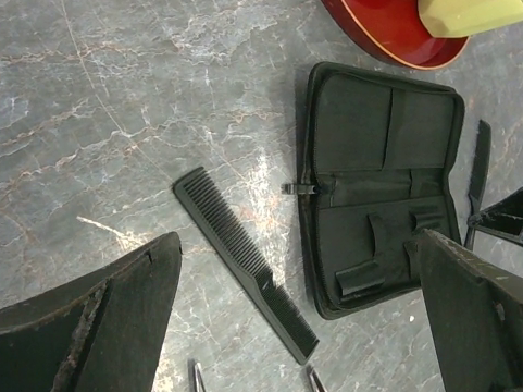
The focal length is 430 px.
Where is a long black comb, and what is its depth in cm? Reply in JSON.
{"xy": [196, 191], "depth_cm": 29.6}
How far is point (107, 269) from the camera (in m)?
0.106
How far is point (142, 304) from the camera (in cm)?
11.3
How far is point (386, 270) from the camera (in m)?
0.403
